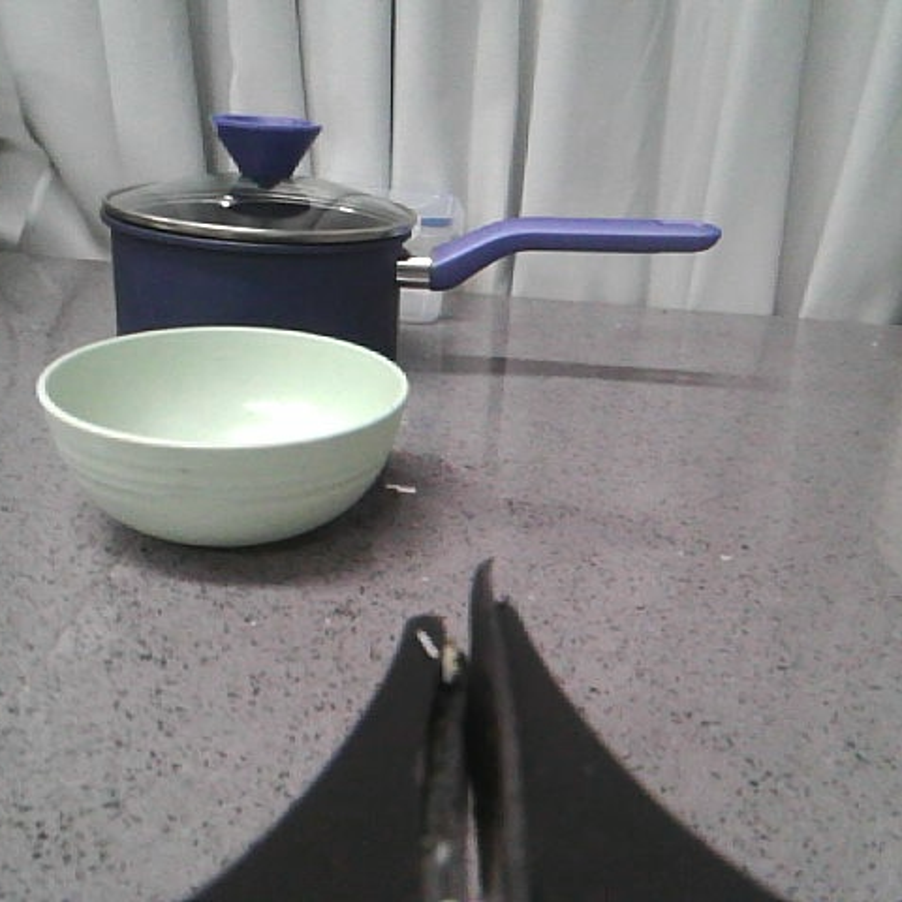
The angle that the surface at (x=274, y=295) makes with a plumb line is 11 deg.
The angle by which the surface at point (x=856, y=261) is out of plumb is 4 deg.
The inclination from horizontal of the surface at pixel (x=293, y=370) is 78 deg.
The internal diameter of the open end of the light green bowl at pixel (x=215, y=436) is 12.9 centimetres.
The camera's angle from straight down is 67 deg.
